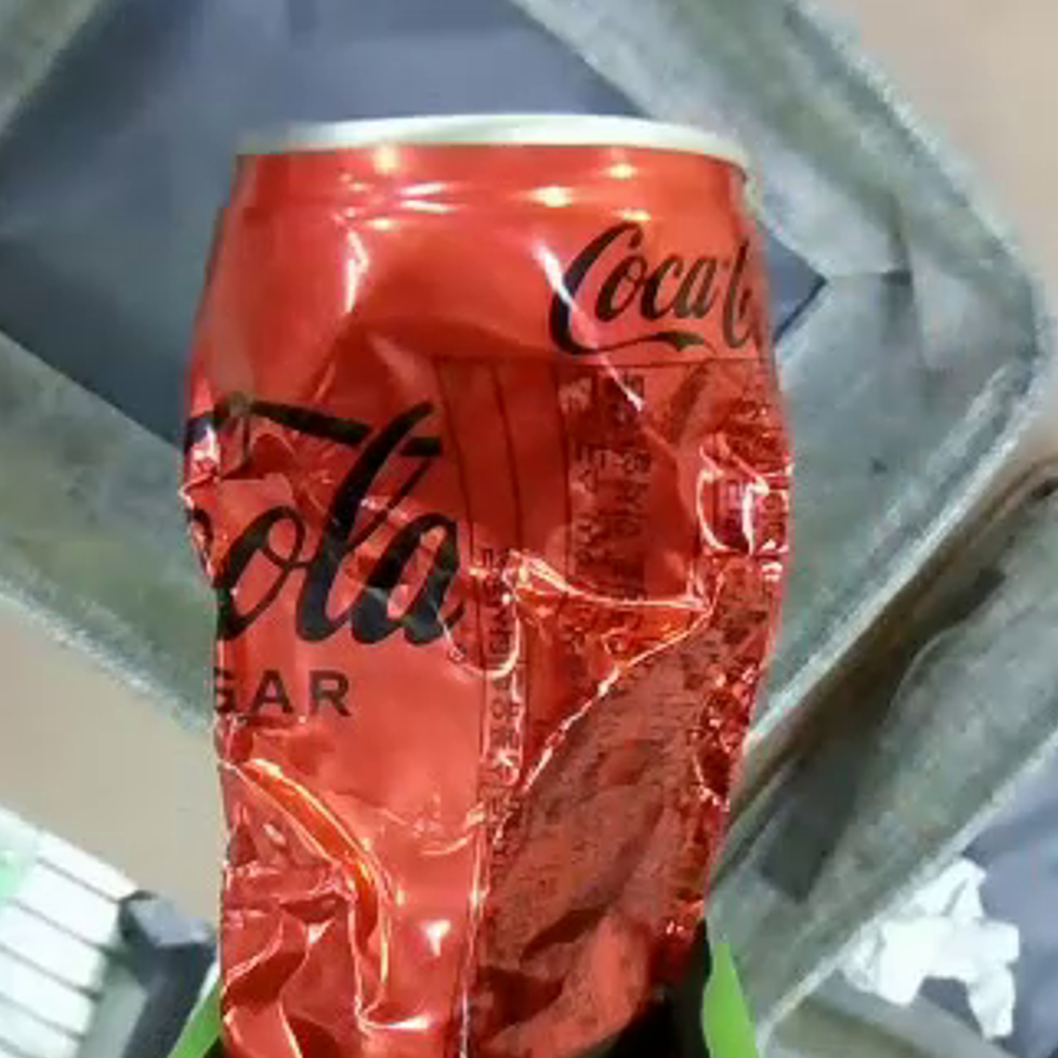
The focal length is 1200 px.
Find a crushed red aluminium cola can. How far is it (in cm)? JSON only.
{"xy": [484, 685], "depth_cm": 9.8}
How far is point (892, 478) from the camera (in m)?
0.298
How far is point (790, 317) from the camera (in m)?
0.325
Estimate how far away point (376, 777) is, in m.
0.102
